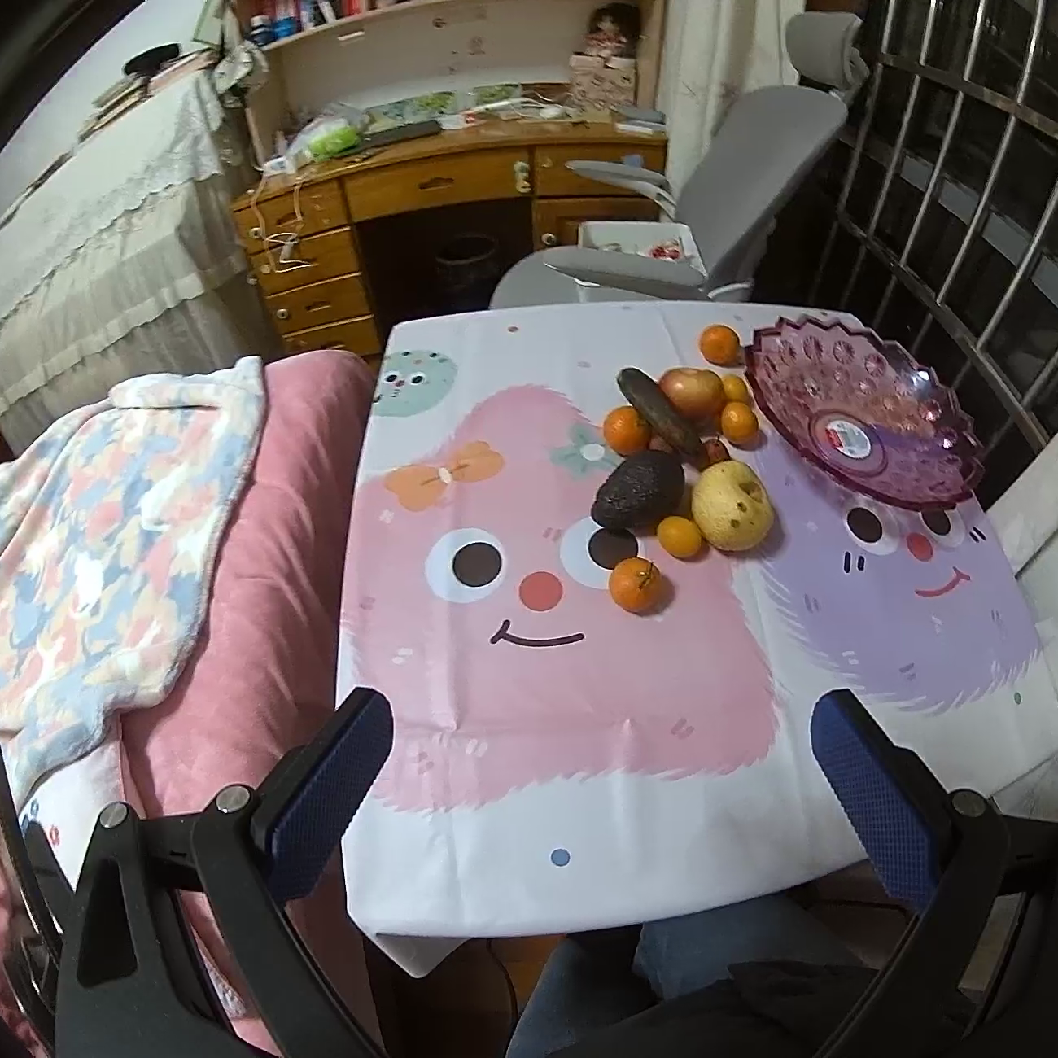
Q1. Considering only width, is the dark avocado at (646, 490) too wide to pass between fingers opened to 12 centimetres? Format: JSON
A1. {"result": false}

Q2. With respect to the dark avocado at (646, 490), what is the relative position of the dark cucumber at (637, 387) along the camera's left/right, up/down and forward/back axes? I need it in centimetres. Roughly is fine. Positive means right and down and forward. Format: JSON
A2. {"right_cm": 0, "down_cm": -10, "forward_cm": 4}

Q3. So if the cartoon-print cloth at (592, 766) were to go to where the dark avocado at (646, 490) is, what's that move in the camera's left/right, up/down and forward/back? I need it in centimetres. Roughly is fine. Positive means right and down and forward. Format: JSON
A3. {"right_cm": 4, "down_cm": -20, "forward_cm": 6}

